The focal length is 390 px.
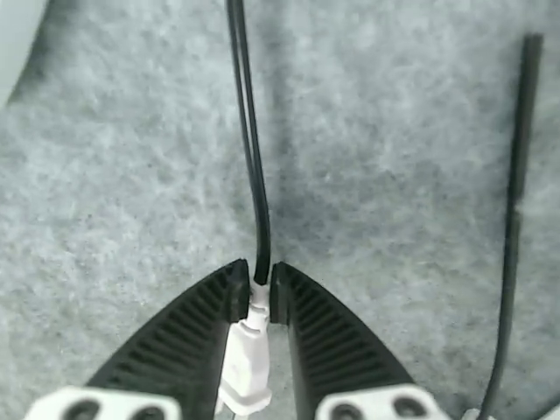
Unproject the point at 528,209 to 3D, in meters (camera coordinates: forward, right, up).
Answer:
(0.122, 0.074, 0.000)

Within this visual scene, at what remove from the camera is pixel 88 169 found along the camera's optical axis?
12.0 centimetres

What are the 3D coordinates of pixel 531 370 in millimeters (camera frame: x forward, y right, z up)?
(152, 94, -62)

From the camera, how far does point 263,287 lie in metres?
0.126

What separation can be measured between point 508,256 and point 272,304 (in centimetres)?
7.9

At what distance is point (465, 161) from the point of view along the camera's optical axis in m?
0.116

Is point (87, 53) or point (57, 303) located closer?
point (87, 53)

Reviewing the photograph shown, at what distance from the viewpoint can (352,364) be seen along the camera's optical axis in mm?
87

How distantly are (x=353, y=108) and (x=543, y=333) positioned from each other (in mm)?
110

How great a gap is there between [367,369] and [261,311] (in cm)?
4.8

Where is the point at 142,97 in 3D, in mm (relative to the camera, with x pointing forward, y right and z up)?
(110, -41, 31)

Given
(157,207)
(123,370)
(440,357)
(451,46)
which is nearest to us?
(123,370)

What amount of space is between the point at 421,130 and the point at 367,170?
18mm

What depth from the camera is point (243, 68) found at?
10.5 cm

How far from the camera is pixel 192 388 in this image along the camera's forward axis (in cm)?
8.0

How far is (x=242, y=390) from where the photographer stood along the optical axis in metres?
0.135

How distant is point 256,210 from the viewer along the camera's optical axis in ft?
0.388

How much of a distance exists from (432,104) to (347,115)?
0.077ft

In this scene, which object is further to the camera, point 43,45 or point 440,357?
point 440,357

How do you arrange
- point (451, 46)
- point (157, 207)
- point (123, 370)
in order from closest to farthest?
point (123, 370), point (451, 46), point (157, 207)

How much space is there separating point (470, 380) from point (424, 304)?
0.142ft

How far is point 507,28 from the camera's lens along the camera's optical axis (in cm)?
10.1

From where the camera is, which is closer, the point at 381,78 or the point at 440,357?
the point at 381,78
